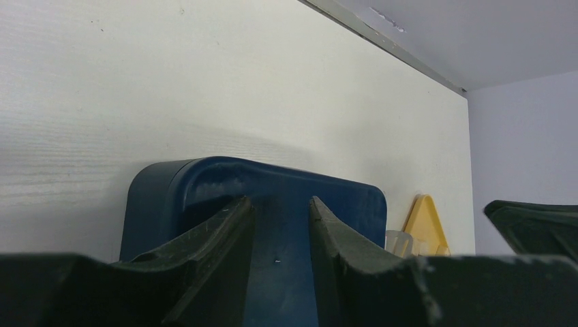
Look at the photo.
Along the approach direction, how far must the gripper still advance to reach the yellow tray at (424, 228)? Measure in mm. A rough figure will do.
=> ~154 mm
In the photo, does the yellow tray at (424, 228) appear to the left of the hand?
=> No
